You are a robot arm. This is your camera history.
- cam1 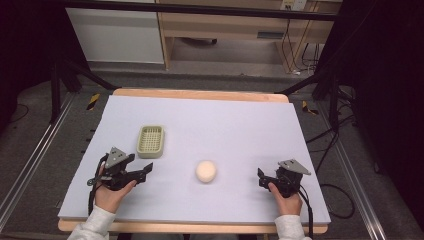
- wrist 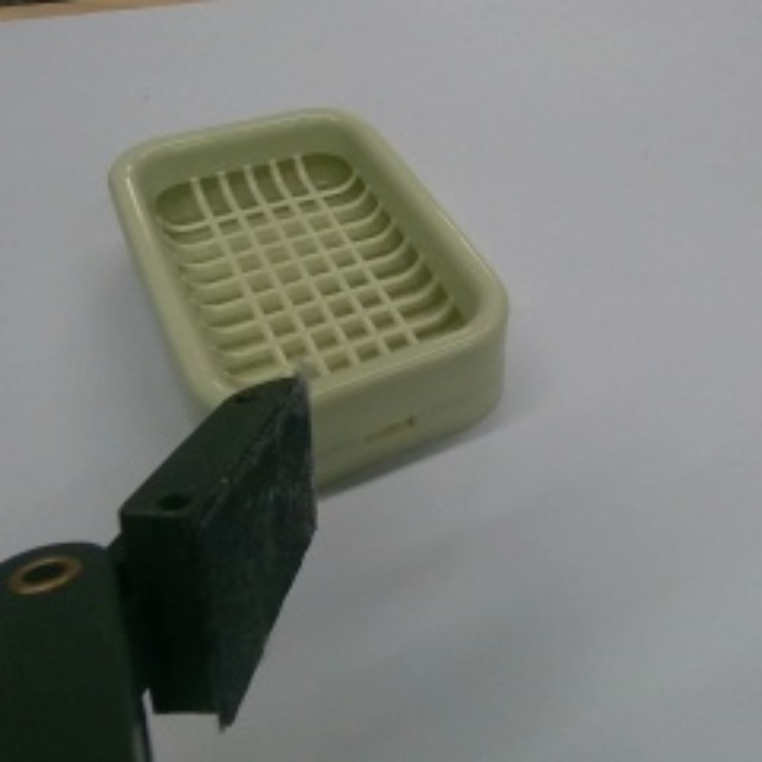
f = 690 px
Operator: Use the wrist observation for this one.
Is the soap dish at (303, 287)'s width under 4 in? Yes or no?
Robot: Yes.
